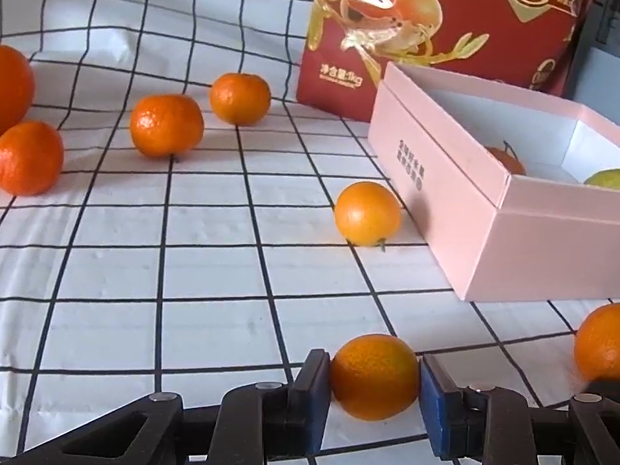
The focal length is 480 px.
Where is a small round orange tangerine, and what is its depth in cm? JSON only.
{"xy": [374, 376], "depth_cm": 13.6}
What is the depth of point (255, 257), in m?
0.223
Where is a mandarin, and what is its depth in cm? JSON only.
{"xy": [29, 151], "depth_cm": 20.7}
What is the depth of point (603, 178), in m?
0.285
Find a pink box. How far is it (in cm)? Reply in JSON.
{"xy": [535, 235], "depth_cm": 21.3}
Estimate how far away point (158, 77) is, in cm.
35.3
